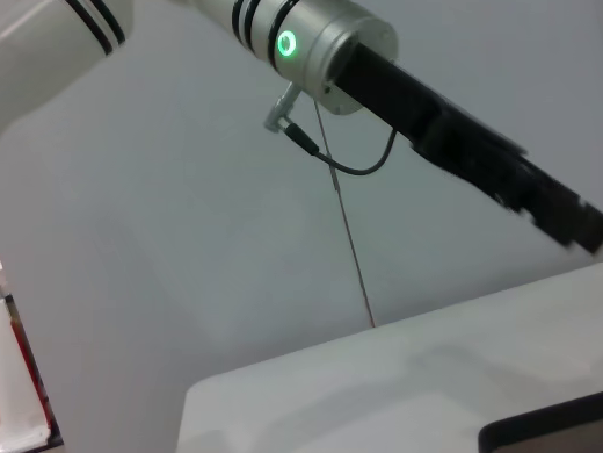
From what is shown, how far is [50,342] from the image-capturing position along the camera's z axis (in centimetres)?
82.1

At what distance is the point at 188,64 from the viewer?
2.505 ft

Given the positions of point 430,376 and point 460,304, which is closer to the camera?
point 430,376

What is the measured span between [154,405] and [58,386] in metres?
0.114

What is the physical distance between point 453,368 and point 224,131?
0.352 meters

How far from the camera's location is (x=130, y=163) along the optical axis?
0.784 meters

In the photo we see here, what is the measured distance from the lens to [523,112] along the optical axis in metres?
0.799

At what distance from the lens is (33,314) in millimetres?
814

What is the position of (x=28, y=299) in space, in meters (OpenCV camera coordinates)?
(-0.312, 0.083, 0.811)

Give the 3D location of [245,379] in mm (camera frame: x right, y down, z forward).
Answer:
(-61, 164, 763)

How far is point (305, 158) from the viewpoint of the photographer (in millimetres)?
793

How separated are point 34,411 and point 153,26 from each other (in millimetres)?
1652

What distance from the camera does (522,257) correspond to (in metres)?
0.831

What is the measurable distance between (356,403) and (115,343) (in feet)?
1.074

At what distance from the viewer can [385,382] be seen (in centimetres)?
66.4

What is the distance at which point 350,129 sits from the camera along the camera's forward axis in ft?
2.585

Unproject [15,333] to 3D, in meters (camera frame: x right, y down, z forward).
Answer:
(-0.823, 0.309, 2.048)

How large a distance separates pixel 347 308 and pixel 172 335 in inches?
8.17

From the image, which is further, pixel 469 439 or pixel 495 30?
pixel 495 30

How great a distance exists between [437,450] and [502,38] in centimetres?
47.1

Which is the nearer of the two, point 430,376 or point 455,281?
point 430,376
